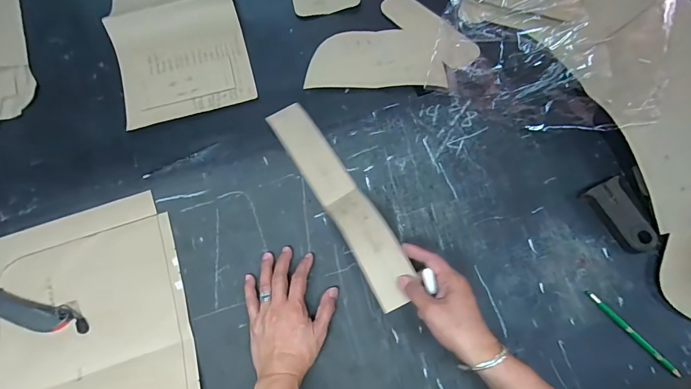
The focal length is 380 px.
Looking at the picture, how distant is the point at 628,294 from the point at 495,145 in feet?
0.921

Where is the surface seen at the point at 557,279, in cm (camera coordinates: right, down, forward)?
(30.1, 12.1, 54.2)

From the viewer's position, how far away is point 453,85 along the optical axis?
0.660m

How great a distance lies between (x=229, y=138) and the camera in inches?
25.51

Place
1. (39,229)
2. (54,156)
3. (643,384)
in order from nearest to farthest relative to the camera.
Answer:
(643,384), (39,229), (54,156)

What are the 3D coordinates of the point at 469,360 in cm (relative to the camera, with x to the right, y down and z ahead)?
(13.8, 18.4, 42.1)

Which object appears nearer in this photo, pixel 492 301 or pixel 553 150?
pixel 492 301

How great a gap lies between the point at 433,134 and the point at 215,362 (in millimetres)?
472

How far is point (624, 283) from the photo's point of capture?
0.538m

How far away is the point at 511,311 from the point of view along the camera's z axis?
20.79 inches

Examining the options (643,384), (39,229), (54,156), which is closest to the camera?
(643,384)

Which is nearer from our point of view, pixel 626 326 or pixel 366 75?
pixel 626 326

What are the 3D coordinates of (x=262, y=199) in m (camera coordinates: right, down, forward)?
(-0.130, 0.008, 0.603)

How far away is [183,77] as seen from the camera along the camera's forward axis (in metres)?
0.707

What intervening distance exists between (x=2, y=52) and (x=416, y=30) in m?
0.774

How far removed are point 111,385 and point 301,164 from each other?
1.338 feet

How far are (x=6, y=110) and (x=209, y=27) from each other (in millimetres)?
390

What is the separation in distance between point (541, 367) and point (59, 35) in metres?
1.024

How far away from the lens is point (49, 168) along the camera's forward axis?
0.660 m

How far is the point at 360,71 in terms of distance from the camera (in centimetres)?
70.0

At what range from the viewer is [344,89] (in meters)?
0.691

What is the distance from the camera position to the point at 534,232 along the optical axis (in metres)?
0.567

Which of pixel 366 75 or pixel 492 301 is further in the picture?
pixel 366 75
